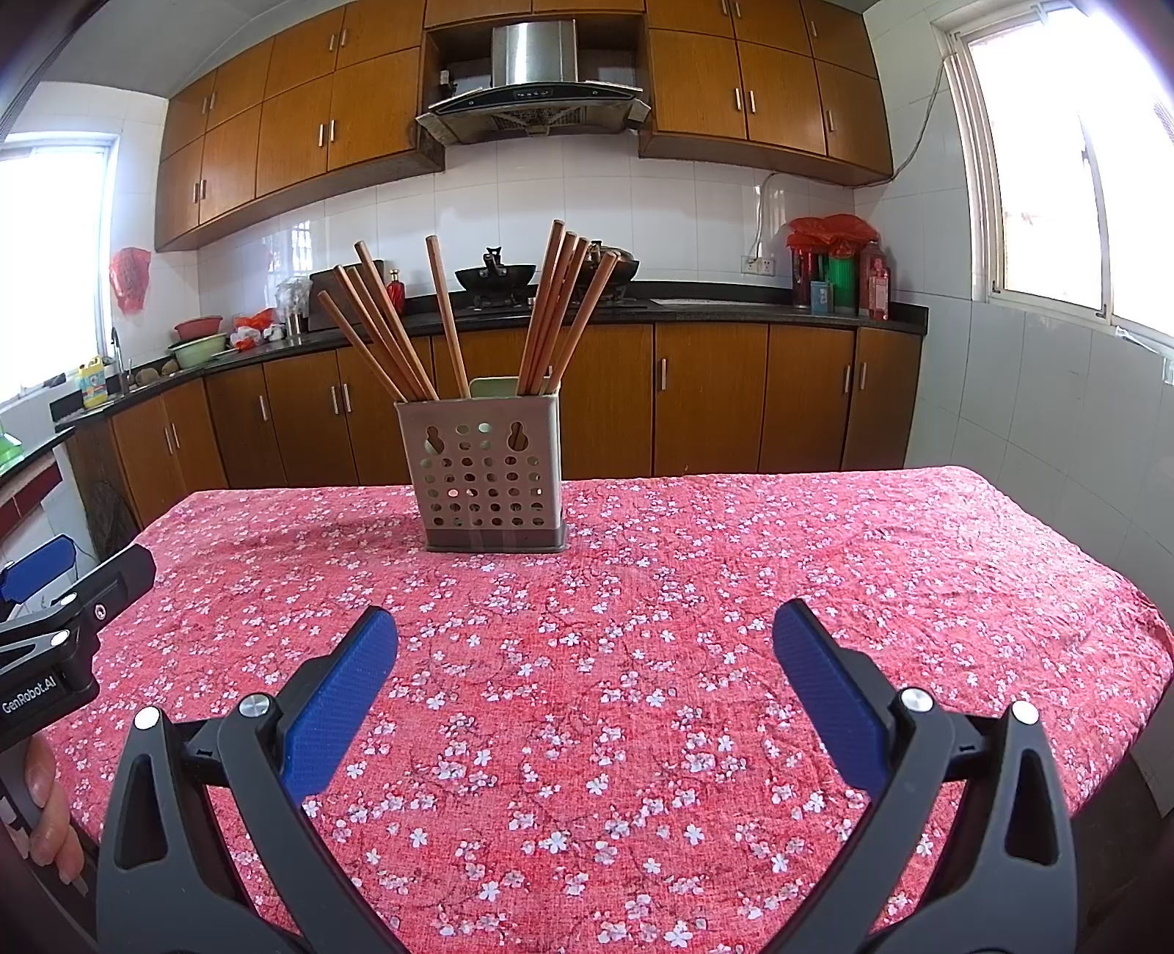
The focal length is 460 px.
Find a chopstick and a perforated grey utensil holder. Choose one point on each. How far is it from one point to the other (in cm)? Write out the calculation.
Chopstick: pixel (609, 260), depth ≈ 26.5 cm
Perforated grey utensil holder: pixel (483, 455), depth ≈ 35.3 cm
Offset in the image plane ≈ 15.4 cm
Depth offset = 35.3 - 26.5 = 8.8 cm
Total distance = √(offset in the image plane² + depth offset²) = √(15.4² + 8.8²) = 17.7 cm
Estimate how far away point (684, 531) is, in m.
0.417
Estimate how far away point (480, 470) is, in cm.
35.9
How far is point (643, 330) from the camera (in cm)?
142.2
